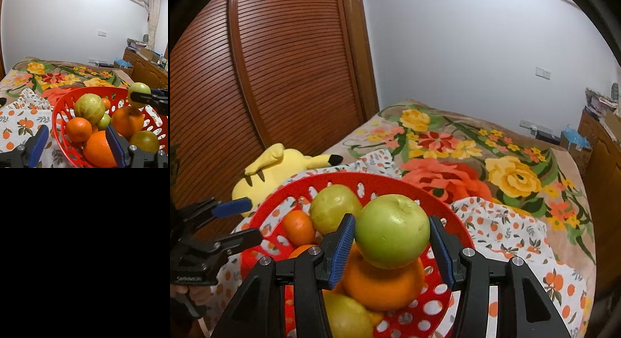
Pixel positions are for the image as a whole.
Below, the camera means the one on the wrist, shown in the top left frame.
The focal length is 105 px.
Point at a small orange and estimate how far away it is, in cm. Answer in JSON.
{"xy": [79, 129], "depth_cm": 16.3}
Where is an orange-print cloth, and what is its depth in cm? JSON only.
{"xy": [17, 120], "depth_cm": 25.0}
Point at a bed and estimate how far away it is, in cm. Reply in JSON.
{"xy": [61, 76], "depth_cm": 101.9}
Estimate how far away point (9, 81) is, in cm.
76.7
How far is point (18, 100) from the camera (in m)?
0.510
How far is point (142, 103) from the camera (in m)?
0.158
